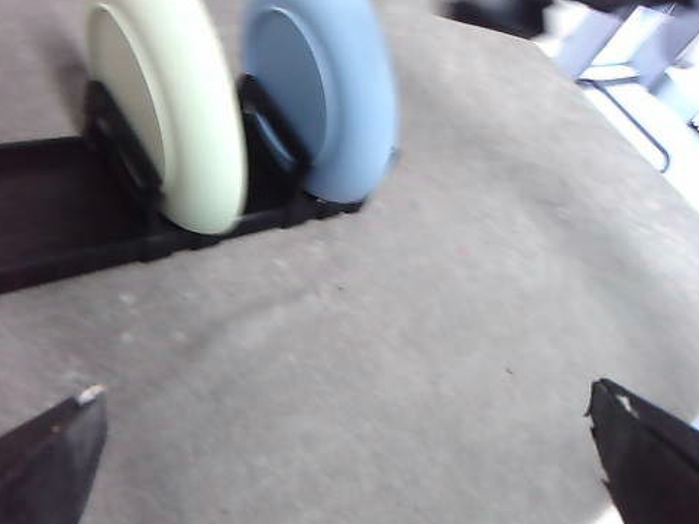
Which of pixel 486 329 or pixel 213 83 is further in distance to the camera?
pixel 486 329

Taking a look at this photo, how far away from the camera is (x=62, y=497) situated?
0.108m

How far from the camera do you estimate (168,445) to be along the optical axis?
408 mm

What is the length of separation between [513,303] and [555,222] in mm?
168

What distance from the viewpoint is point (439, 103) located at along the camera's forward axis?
0.811 meters

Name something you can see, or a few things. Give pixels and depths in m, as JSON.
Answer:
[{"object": "rack", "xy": [65, 207], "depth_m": 0.479}]

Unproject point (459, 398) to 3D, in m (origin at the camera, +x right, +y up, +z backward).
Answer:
(0.089, -0.110, -0.533)

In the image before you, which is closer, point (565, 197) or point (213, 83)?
point (213, 83)

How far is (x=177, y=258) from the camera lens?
499 mm

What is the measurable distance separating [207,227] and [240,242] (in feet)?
0.312

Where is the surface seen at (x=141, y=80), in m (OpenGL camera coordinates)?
(-0.122, 0.107, -0.384)

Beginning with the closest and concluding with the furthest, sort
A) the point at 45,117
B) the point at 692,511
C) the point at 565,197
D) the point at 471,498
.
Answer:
the point at 692,511 → the point at 471,498 → the point at 45,117 → the point at 565,197

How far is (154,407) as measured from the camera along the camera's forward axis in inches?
16.51

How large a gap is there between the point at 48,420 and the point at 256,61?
1.594 ft

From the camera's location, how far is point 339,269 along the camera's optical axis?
56.4 centimetres

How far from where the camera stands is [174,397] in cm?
42.9

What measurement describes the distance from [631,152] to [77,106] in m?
0.762

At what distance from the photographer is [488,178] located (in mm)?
754
